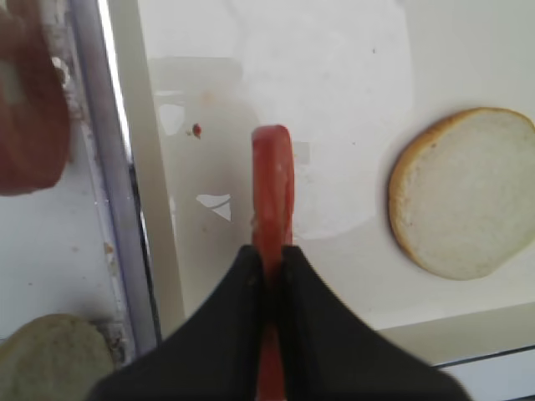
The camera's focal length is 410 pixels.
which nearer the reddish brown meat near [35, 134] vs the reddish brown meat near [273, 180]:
The reddish brown meat near [273, 180]
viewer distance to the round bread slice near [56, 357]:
15.7 centimeters
